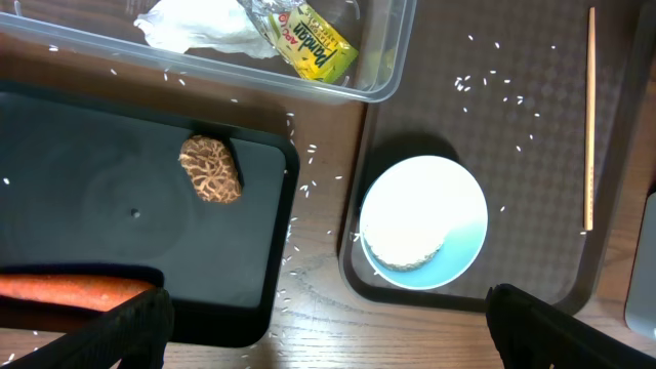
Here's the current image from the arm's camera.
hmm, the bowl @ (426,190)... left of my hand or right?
right
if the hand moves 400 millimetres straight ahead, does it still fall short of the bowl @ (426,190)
no
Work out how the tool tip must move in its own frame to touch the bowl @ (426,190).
right by 93 millimetres, then down by 74 millimetres, then forward by 215 millimetres
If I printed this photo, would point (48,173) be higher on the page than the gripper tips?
yes
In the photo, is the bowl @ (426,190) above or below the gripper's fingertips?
above
